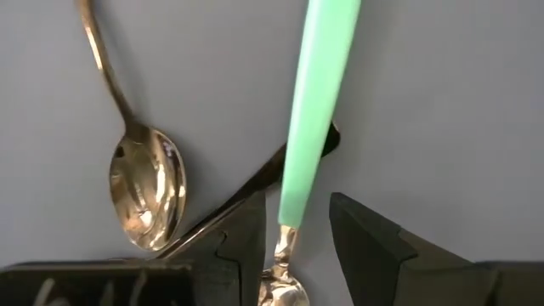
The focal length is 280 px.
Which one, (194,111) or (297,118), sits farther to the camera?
(194,111)

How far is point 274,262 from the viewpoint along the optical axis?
0.447 ft

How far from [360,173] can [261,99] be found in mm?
57

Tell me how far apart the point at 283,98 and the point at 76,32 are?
102 mm

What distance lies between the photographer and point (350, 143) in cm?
12.4

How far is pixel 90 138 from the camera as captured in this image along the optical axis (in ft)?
0.446

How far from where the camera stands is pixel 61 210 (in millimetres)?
145

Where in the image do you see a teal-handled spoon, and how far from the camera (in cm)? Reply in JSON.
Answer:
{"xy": [316, 110], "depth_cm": 10.4}

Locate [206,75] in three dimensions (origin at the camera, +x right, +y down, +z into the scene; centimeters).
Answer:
(-3.1, -3.7, 12.5)

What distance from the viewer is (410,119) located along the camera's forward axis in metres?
0.120

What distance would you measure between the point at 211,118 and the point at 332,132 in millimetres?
56

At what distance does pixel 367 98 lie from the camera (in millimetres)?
120

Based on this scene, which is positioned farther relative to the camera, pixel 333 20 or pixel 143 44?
pixel 143 44

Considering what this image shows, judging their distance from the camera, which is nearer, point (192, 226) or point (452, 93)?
point (452, 93)

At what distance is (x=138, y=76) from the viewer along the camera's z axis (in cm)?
12.8

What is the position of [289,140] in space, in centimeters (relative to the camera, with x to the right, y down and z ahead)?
(0.6, -0.6, 11.3)

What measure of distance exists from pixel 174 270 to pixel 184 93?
10.7cm

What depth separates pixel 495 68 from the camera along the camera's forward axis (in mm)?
113
